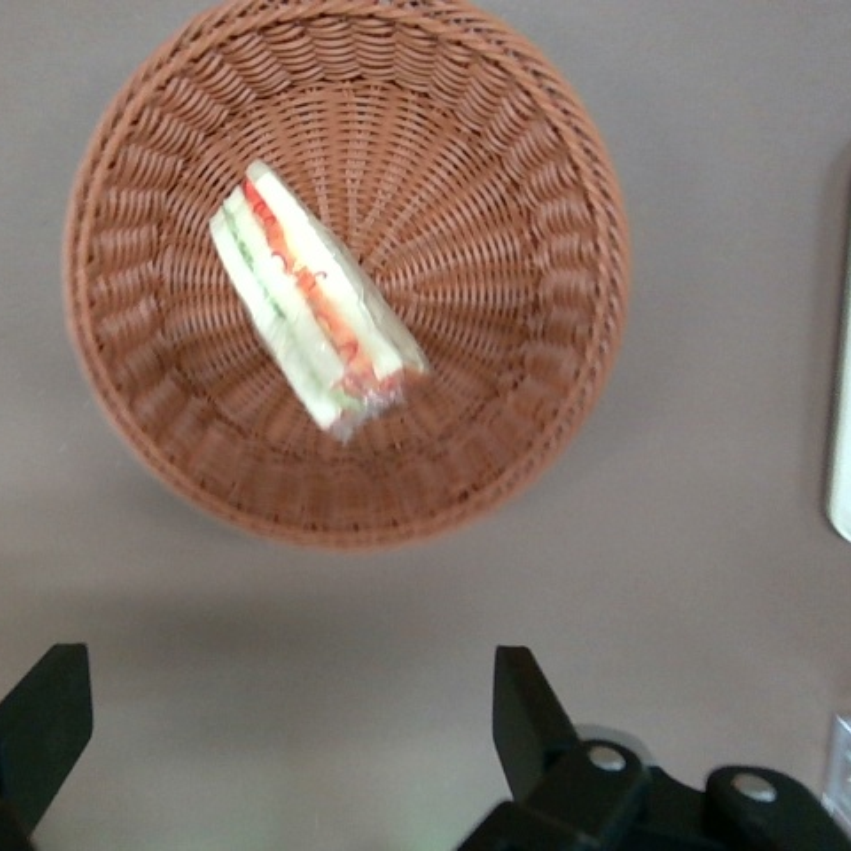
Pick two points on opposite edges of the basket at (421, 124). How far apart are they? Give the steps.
Physical span ≈ 28.8 cm
Edge pixels: (66, 274), (628, 274)
Apparent span = 628 − 66 = 562 px
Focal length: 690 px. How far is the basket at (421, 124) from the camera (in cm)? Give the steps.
Depth = focal length × physical span / apparent span = 690 × 28.8 / 562 = 35.4 cm
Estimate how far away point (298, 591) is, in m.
0.478
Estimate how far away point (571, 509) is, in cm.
45.6
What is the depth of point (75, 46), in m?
0.369
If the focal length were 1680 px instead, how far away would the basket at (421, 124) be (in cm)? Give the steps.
Depth = focal length × physical span / apparent span = 1680 × 28.8 / 562 = 86.1 cm
